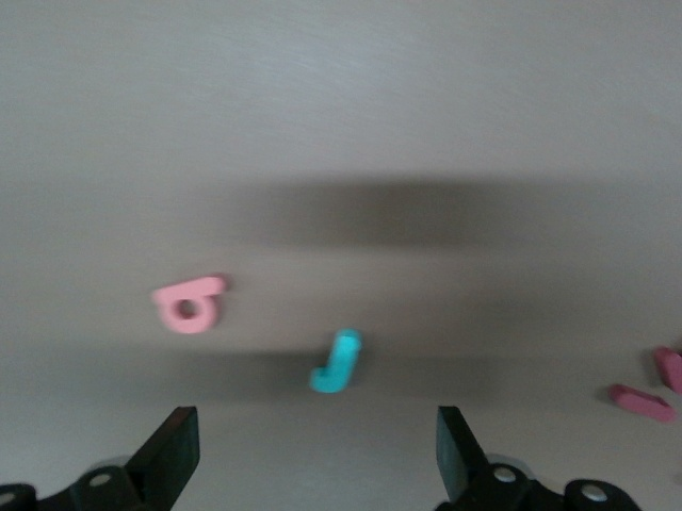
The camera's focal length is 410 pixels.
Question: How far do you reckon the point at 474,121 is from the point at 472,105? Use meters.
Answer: I get 0.006 m.

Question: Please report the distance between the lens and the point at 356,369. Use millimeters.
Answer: That's 203 mm.

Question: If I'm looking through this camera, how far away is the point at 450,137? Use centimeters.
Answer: Maybe 17.0 cm.

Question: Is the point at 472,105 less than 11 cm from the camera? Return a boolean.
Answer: False

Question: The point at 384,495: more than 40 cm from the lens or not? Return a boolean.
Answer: False

